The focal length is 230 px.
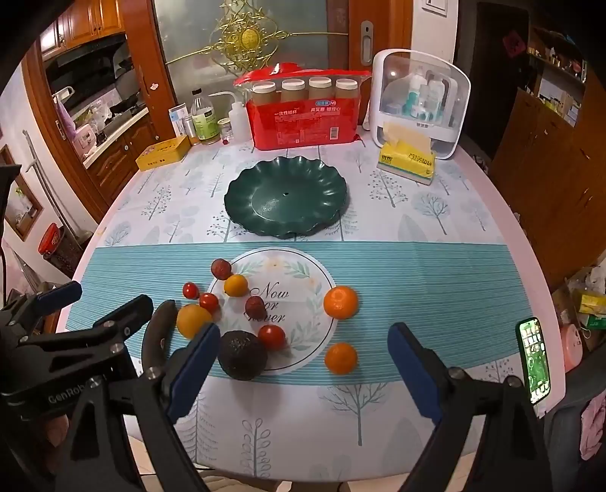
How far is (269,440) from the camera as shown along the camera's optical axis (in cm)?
21.9

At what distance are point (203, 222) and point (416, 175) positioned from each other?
47.9cm

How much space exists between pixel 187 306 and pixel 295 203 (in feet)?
0.888

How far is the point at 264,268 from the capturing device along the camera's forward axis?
36.2cm

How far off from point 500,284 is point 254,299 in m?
0.431

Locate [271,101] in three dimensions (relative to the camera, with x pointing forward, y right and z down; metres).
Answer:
(0.445, -0.075, -0.373)

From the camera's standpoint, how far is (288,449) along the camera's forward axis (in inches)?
8.33

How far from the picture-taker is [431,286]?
32.7cm

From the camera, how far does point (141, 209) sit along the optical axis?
18.92 inches

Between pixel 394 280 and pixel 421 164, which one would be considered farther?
pixel 421 164

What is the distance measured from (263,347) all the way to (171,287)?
0.688 feet

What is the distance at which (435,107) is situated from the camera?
1.428 ft

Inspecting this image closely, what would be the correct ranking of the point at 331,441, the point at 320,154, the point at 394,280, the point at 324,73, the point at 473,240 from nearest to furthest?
the point at 331,441 → the point at 394,280 → the point at 473,240 → the point at 324,73 → the point at 320,154

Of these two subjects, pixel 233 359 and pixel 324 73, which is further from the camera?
pixel 324 73

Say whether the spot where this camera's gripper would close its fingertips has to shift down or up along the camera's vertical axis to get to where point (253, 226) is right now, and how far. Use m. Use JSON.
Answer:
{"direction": "up", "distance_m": 0.093}

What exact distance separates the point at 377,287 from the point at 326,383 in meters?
0.158

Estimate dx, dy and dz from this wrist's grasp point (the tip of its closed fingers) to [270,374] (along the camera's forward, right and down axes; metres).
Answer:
(0.141, -0.045, 0.110)

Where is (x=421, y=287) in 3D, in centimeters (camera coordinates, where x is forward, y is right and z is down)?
(32.7, 18.3, 4.3)

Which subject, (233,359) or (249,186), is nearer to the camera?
(233,359)

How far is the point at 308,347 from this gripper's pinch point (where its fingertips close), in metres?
0.178

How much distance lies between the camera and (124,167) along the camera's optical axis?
1182 mm

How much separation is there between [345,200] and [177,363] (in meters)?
0.380

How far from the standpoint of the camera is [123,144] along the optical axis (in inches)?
44.22

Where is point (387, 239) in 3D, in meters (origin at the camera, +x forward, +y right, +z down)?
(0.384, 0.145, -0.036)

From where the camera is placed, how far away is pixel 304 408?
244 millimetres

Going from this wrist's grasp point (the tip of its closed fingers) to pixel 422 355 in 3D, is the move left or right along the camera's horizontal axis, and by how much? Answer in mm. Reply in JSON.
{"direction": "right", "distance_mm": 50}

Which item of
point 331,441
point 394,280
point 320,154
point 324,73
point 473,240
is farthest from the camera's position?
point 320,154
